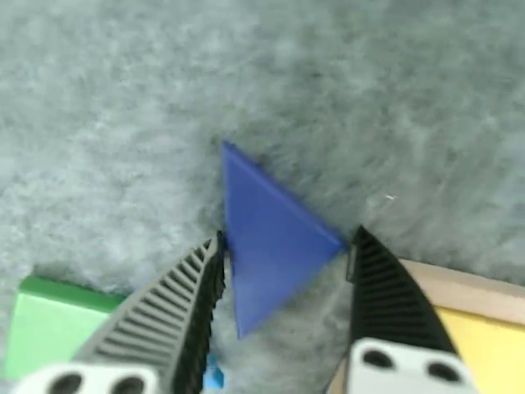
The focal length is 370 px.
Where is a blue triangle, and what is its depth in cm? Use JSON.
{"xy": [280, 245], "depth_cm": 11.4}
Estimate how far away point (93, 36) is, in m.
0.095
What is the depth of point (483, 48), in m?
0.100
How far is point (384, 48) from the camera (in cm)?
9.9
